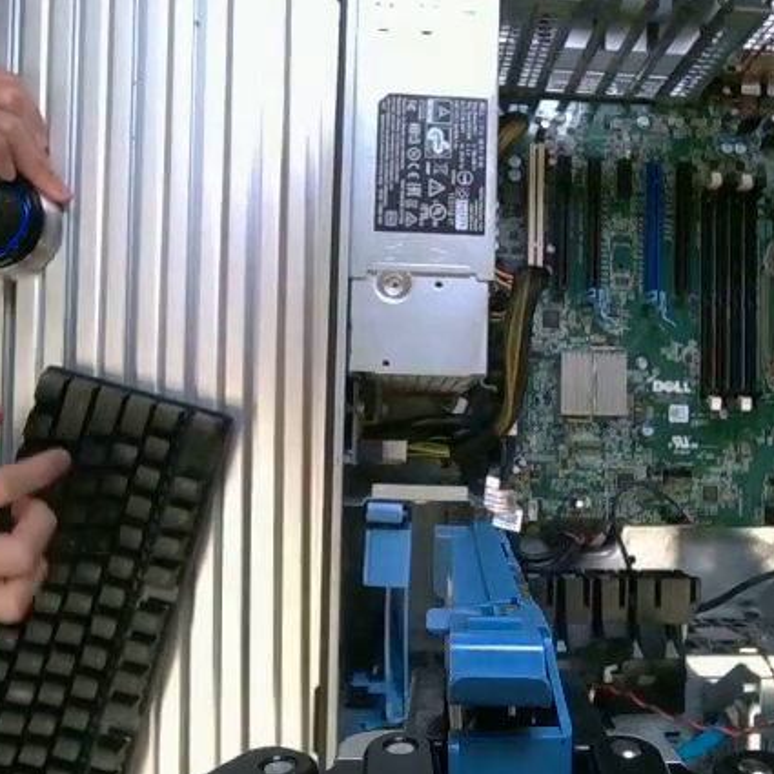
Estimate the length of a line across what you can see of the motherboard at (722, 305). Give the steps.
Actual span ≈ 29.1 cm
Edges: (722, 102), (722, 525)
Span in pixels = 525 − 102 = 423 px
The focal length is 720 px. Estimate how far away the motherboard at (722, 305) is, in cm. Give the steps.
Distance = focal length × actual span ÷ span in pixels = 720 × 29.1 ÷ 423 = 49.5 cm
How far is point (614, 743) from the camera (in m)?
0.101
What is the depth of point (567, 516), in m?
0.478
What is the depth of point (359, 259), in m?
0.326
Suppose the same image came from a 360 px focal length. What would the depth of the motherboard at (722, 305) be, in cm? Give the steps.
Distance = focal length × actual span ÷ span in pixels = 360 × 29.1 ÷ 423 = 24.8 cm
